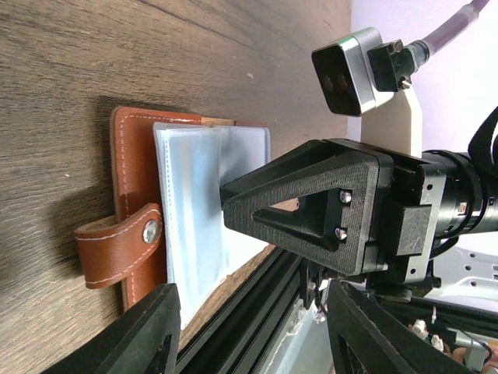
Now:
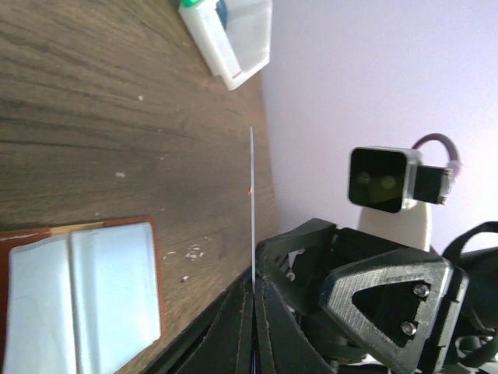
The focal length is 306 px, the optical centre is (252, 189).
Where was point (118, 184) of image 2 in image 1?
[249, 85]
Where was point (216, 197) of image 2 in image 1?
[310, 117]
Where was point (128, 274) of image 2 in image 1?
hidden
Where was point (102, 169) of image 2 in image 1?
[239, 66]
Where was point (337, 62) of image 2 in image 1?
out of view
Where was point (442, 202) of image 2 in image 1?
moved
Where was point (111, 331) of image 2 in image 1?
hidden
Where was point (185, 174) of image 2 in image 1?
[292, 86]
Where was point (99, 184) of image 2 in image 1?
[237, 81]
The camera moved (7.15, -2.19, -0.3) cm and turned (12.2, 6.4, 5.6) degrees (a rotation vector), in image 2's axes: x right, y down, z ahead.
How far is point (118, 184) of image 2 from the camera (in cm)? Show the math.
In image 1: (249, 85)
Lens distortion: small
With the camera's turn undone = (249, 85) rotated by (-12.2, -6.4, -5.6) degrees = (209, 156)
Shift in x = 209 − 118 = 91 px
Pixels from centre = 209 − 252 = -43 px
Depth = (focal length × move right − pixels from centre × move ahead) / shift = (306 × 7.15 − (-43) × (-0.3)) / 91 = (2187.9 − 12.9) / 91 = 2175 / 91 = 23.9 cm
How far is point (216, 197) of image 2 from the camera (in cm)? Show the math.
In image 1: (310, 117)
Lens distortion: small
With the camera's turn undone = (310, 117) rotated by (-12.2, -6.4, -5.6) degrees = (270, 180)
Shift in x = 270 − 216 = 54 px
Pixels from centre = 270 − 252 = 18 px
Depth = (focal length × move right − pixels from centre × move ahead) / shift = (306 × 7.15 − 18 × (-0.3)) / 54 = (2187.9 − (-5.4)) / 54 = 2193.3 / 54 = 40.6 cm
